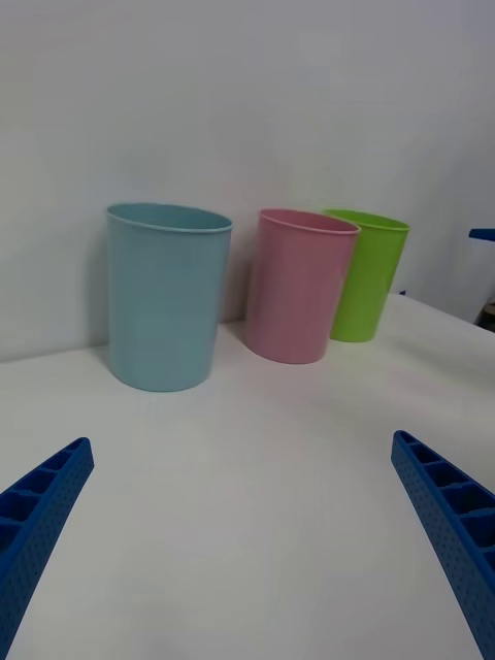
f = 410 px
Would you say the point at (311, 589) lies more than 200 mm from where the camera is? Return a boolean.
True

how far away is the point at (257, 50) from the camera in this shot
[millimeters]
552 mm.

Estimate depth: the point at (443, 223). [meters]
1.047 m.

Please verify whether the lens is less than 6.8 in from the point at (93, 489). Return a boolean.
False

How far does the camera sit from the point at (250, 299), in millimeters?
652 mm.

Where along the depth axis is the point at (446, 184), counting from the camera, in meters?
0.976 m.

